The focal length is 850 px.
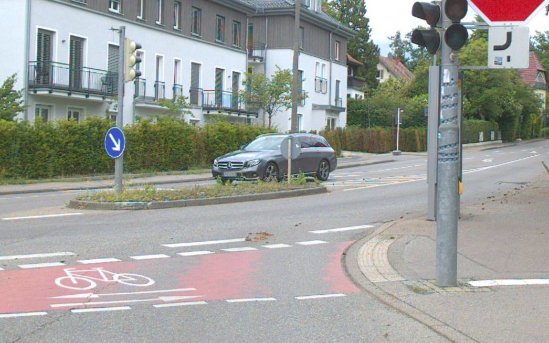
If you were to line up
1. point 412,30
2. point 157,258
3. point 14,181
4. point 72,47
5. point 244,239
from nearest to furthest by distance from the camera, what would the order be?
point 412,30
point 157,258
point 244,239
point 14,181
point 72,47

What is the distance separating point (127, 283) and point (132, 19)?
114ft

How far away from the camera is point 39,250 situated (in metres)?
11.0

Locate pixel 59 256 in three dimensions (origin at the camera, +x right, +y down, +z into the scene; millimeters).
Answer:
(-2653, 990, 10610)

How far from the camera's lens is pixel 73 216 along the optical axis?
15.6 metres

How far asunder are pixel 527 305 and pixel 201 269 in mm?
3741

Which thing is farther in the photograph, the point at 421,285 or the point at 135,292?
the point at 421,285

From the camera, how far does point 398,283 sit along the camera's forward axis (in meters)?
9.11

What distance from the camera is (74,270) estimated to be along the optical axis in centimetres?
957

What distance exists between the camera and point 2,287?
8.59 meters

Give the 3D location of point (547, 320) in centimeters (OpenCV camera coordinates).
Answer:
(231, 120, 713)

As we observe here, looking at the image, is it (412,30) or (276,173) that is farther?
(276,173)

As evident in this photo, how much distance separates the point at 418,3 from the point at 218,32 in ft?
139

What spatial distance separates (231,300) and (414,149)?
56.0 m

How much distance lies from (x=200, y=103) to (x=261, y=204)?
102 ft

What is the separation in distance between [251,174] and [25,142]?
10310mm

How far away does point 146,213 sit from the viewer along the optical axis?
1621 centimetres

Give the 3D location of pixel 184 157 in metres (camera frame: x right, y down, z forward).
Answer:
(-3.63, -0.55, 34.44)

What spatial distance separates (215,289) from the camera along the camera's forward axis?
8.58m

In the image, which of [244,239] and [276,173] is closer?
[244,239]

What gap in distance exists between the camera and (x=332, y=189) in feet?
76.2

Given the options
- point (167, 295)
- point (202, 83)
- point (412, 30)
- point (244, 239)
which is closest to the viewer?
point (167, 295)

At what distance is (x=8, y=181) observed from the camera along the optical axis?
2760 centimetres
